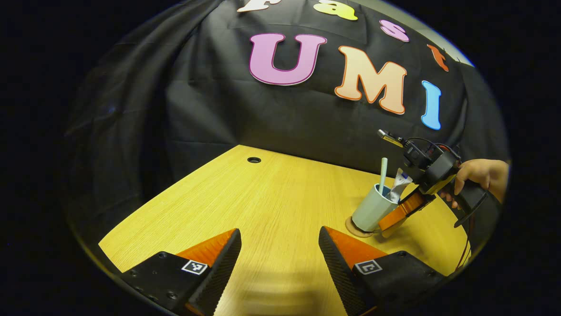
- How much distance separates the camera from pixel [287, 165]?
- 0.568 m or so.
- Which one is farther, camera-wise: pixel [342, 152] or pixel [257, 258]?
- Pixel [342, 152] is the more distant one.
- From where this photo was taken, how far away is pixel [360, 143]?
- Around 0.590 m.
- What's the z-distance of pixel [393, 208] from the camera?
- Around 0.226 m.
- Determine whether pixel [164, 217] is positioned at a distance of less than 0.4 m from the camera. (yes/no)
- yes
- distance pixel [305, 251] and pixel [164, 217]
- I'd say 0.284 m.
